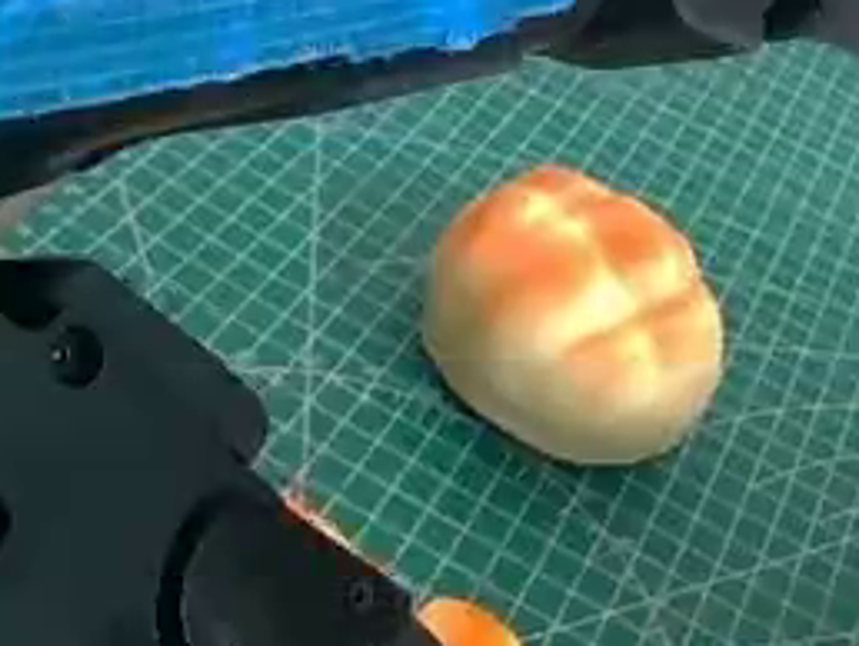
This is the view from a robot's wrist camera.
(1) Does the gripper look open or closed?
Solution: The gripper looks open, with nothing held in it.
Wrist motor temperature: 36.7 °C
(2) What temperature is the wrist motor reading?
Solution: The wrist motor is reading 36.7 °C.
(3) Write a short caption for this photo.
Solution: Bun on a cutting mat
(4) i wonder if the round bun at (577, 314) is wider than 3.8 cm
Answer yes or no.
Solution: yes
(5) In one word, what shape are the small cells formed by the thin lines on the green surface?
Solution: Square
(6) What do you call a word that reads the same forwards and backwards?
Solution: A palindrome
